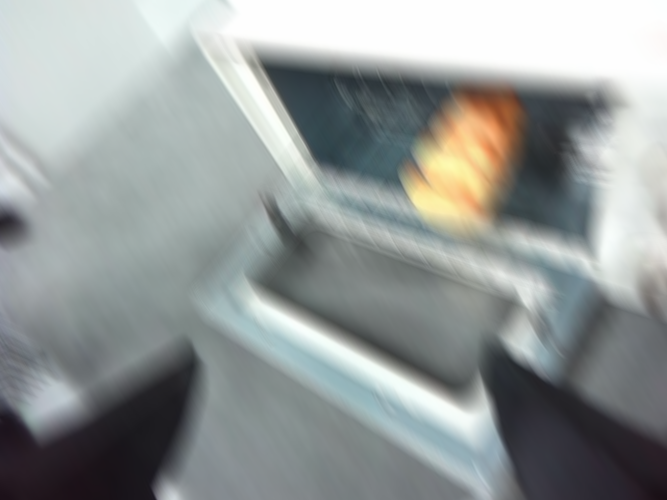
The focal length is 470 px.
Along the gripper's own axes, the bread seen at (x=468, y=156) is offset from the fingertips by 0.082 meters right, 0.017 meters up and 0.203 meters forward.
